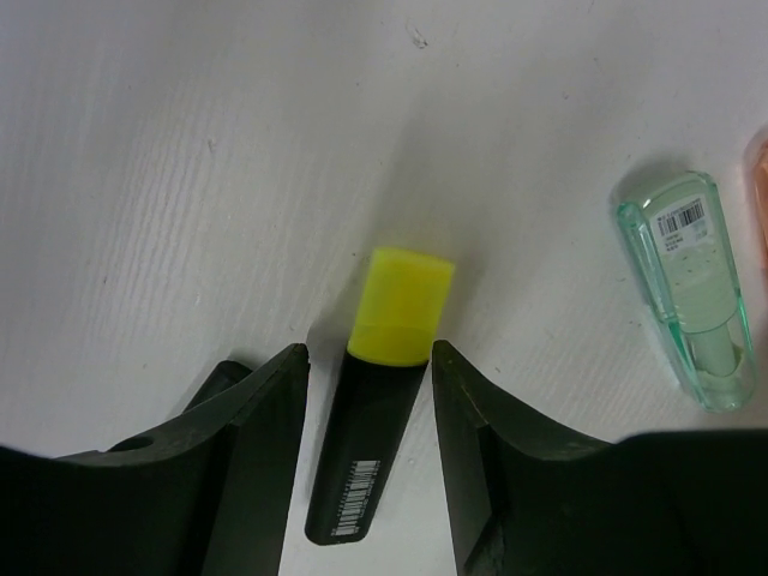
Which way must the camera pan, left or right, for the green correction tape @ <690, 294> to arrive at the middle of the frame?
right
If you faced the camera, which of your ears, left or right, would be farther from the green correction tape @ <690, 294>?
right
